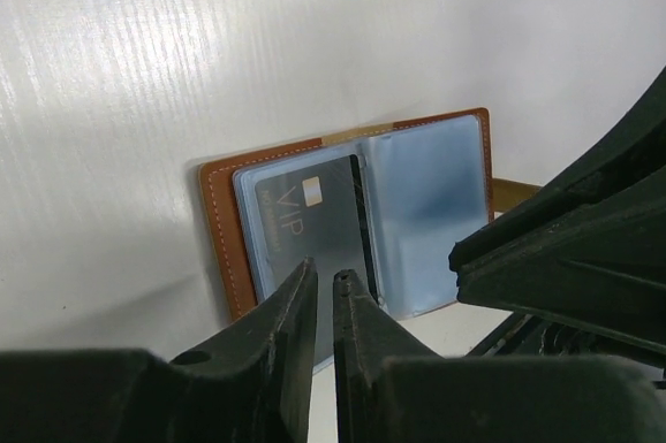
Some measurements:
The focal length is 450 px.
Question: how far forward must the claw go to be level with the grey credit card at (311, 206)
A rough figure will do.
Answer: 0.04 meters

